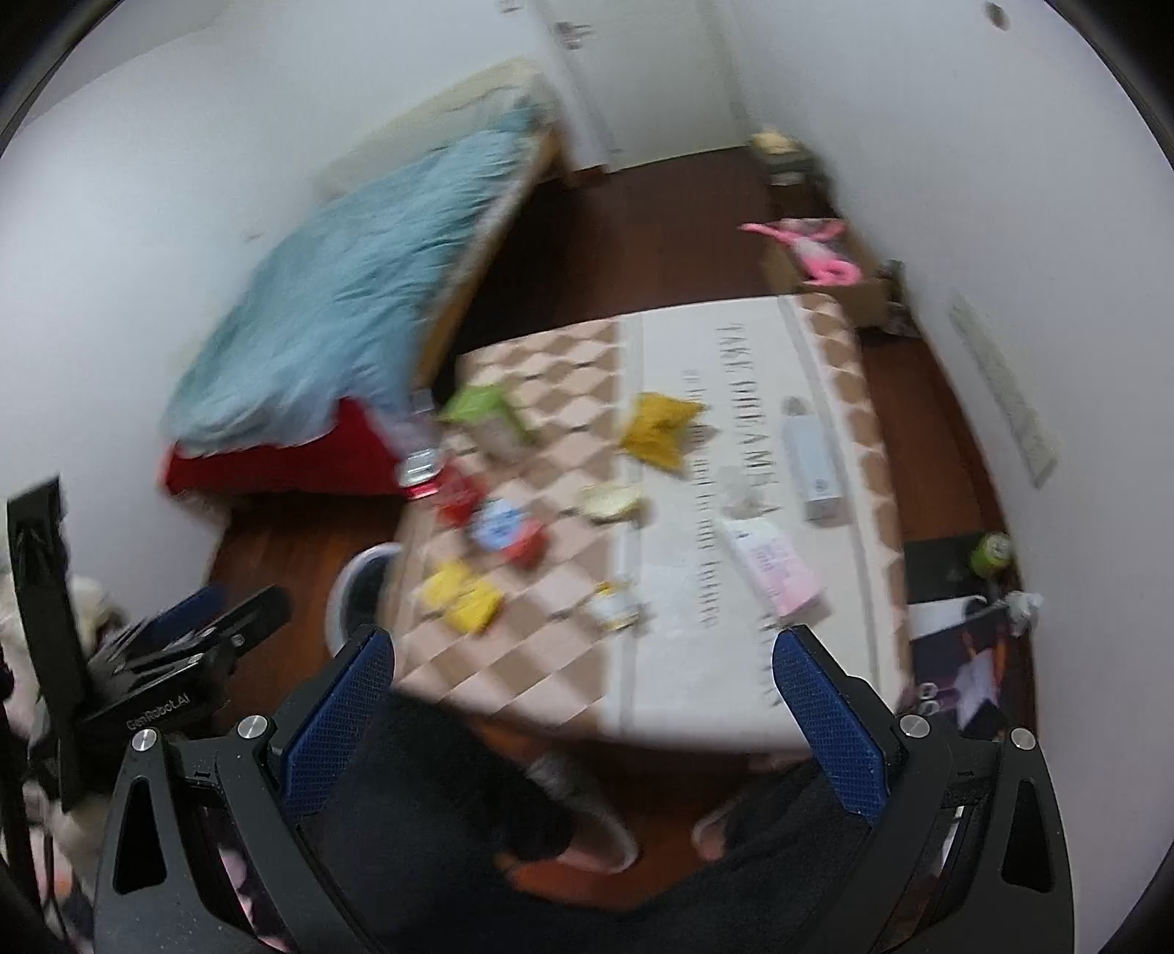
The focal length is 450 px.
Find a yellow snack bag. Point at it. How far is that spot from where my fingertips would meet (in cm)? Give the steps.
Where the fingertips would meet: pixel (586, 623), depth ≈ 12.9 cm
Yellow snack bag: pixel (654, 435), depth ≈ 46.8 cm
Ahead = object depth - fingertip depth = 46.8 - 12.9 = 33.9 cm
Right of the fingertips ≈ 7.3 cm
Down from the fingertips ≈ -10.2 cm
Straight-line distance = √(ahead² + right² + down²) = √(33.9² + 7.3² + (-10.2)²) = 36.1 cm
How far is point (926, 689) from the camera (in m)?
0.50
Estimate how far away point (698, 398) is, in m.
0.53
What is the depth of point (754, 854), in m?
0.25
